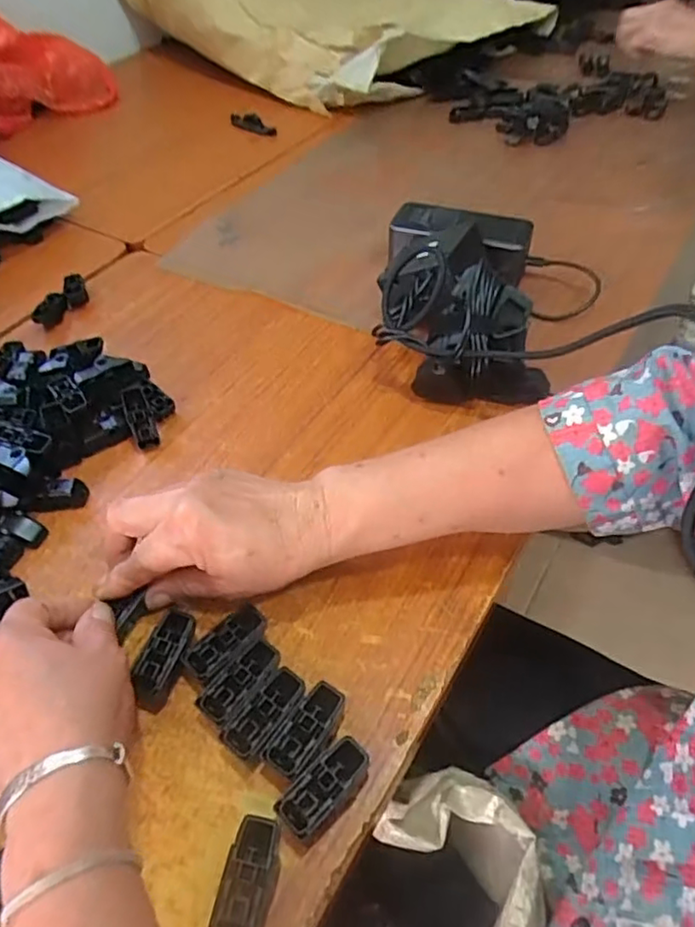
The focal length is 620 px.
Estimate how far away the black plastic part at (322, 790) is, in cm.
30.8
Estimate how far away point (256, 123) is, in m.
0.876
